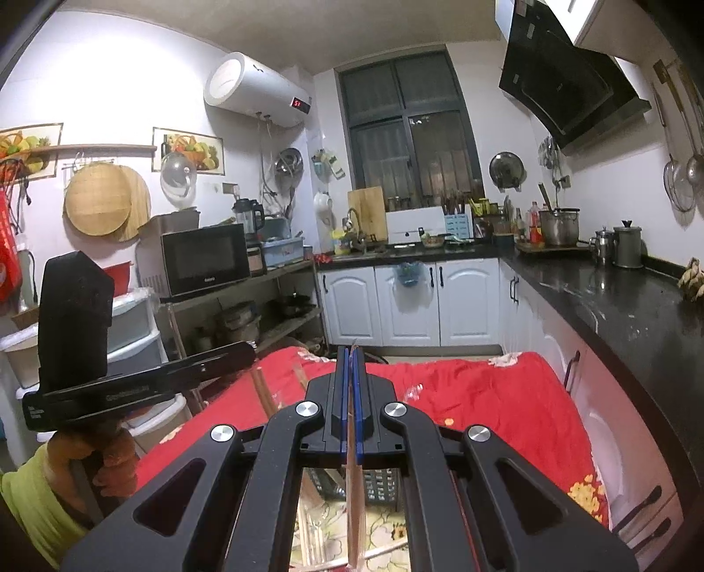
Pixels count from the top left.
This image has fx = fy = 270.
**Is point <467, 375> nearer the camera than point <377, 342>, or is it the reverse?**
In this photo, of point <467, 375> and point <377, 342>, the one closer to the camera is point <467, 375>.

**Find the distance between point <335, 447> and the camera. (Unit: cm)**
In camera coordinates, point <335, 447> has a depth of 7.0 cm.

**What is the distance between the camera and point <495, 78>, in cm?**
From the lens, point <495, 78> is about 153.2 cm away.

**Depth reading at point <376, 458>, in cm?**
The depth of point <376, 458> is 6.8 cm.

**Estimate depth: point <227, 85>. (Unit: cm)**
Point <227, 85> appears at a camera distance of 122.6 cm.

**how far is it point <335, 447> to point <376, 458>
(Unit: cm)**
Going straight from point <335, 447> to point <376, 458> covers 1.3 cm.

**Need depth of point <234, 240> from the camera. (Unit: cm)**
The camera's distance to point <234, 240> comes out to 111.4 cm.

